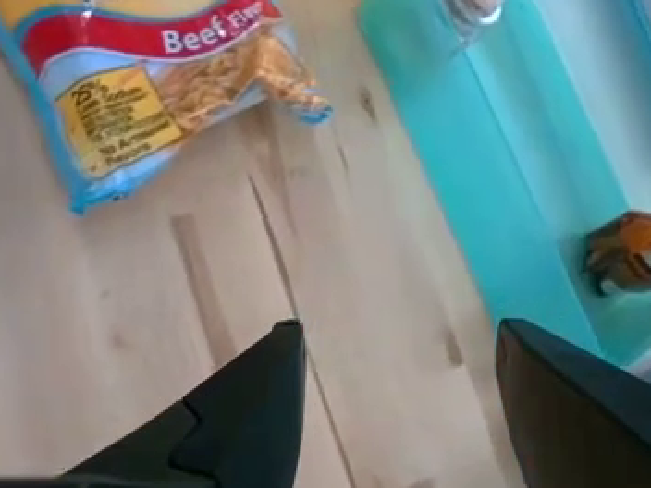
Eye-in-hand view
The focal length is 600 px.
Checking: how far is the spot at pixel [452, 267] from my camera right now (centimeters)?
33.9 cm.
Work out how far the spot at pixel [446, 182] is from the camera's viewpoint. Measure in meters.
0.334 m.
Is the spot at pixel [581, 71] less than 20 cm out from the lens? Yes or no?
No.
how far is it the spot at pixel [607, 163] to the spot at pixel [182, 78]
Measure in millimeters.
321 mm.
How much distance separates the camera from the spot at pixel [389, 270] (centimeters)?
31.8 cm.
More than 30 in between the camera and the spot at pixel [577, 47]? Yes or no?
No.
